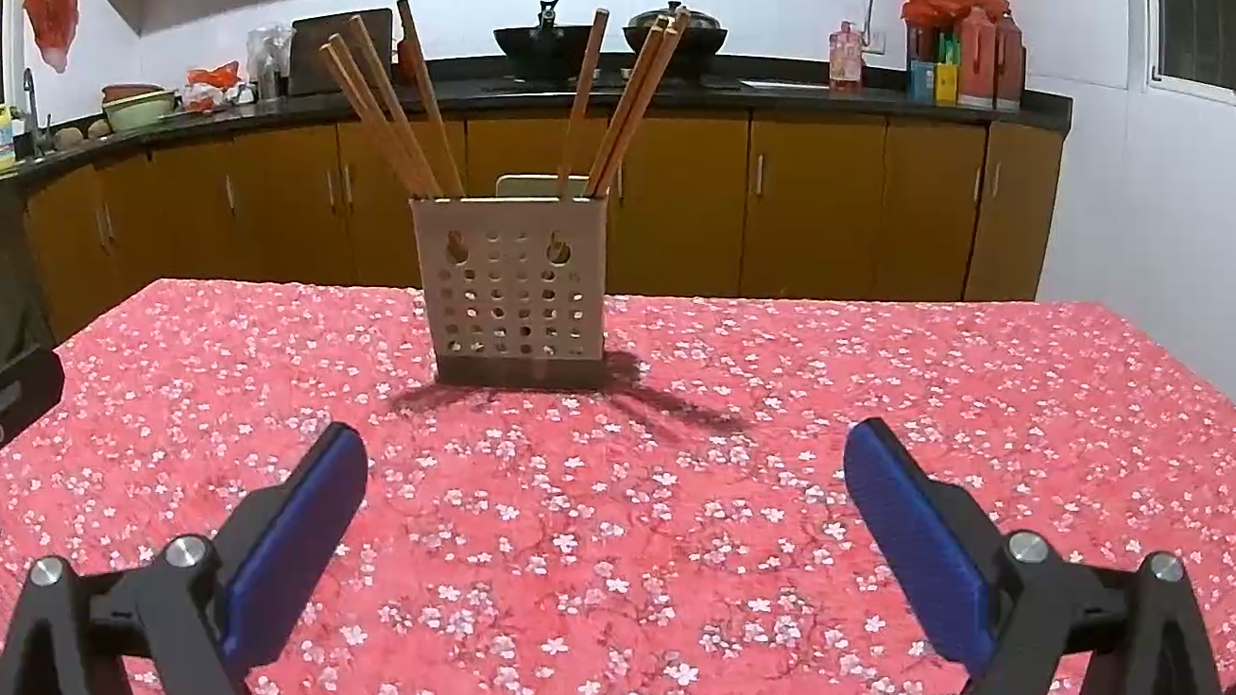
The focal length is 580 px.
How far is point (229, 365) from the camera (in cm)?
42.5
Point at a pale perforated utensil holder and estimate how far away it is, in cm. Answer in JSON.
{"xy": [512, 271], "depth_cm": 39.0}
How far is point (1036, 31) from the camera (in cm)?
156.9
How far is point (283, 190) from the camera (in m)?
1.529
